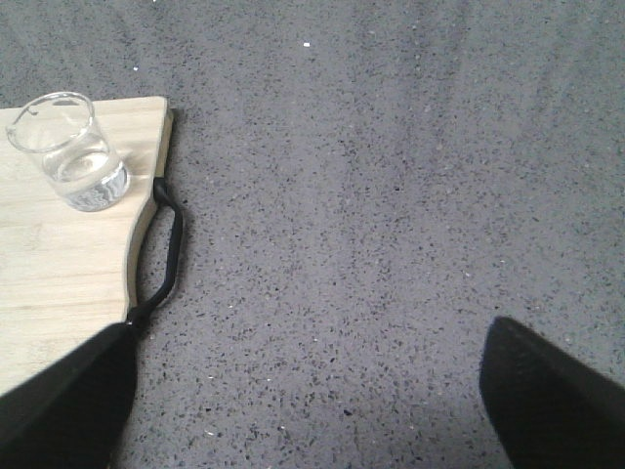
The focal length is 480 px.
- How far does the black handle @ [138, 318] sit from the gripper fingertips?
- 18.5 cm
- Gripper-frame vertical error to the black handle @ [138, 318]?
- 7.4 cm down
